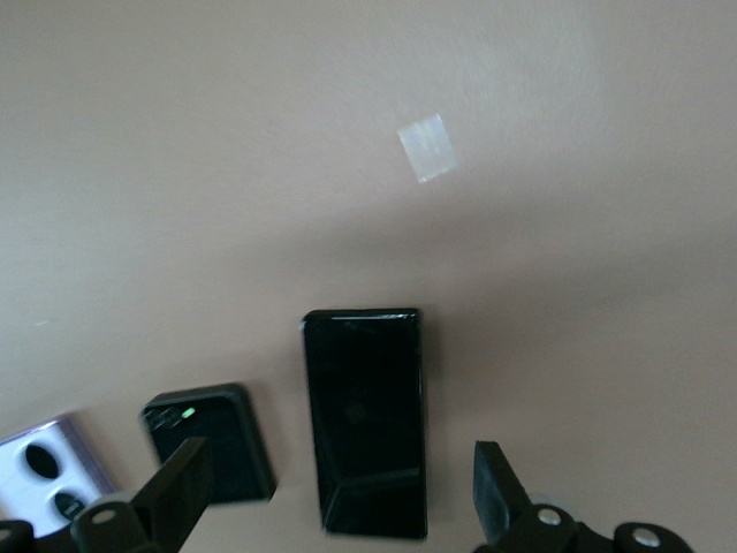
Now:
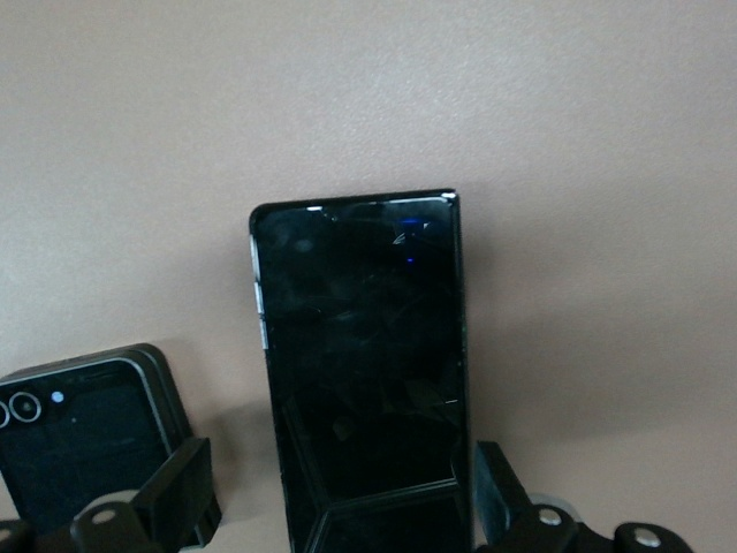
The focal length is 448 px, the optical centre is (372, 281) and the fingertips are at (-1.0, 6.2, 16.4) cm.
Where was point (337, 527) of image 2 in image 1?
[346, 500]
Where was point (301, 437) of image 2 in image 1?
[328, 439]
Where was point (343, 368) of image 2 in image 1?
[351, 404]
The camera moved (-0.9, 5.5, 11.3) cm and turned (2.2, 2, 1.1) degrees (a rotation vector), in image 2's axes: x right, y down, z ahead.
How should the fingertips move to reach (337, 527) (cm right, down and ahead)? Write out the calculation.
Match in image 1: (346, 500)
Lens distortion: small, but the parallax is too slight for a reliable depth
Depth ≈ 16.4 cm
Right of the camera = (x − centre x) × depth / focal length = (337 − 372) × 16.4 / 448 = -1.3 cm
Down from the camera = (y − centre y) × depth / focal length = (527 − 281) × 16.4 / 448 = 9.0 cm
From the fingertips = (right, down, depth) − fingertips = (-1.3, 9.0, 16.4) − (-1.0, 6.2, 16.4) = (-0.3, 2.8, 0.0) cm
Between the fingers? no
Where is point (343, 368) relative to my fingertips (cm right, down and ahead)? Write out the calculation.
Match in image 1: (351, 404)
Lens distortion: small
Without the rotation = (351, 404) rotated by (-2.2, -2, -1.1) degrees = (338, 424)
Shift in y = 424 − 368 = 56 px
Pixels from centre = 424 − 281 = 143 px
Depth = (focal length × move down − pixels from centre × move ahead) / shift = (448 × 5.5 − 143 × 11.3) / 56 = (2464 − 1615.9) / 56 = 848.1 / 56 = 15.1 cm
Right of the camera = (x − centre x) × depth / focal length = (343 − 372) × 15.1 / 448 = -1.0 cm
Down from the camera = (y − centre y) × depth / focal length = (368 − 281) × 15.1 / 448 = 2.9 cm
From the fingertips = (right, down, depth) − fingertips = (-1.0, 2.9, 15.1) − (-1.0, 6.2, 16.4) = (0.0, -3.3, -1.3) cm
Between the fingers? no
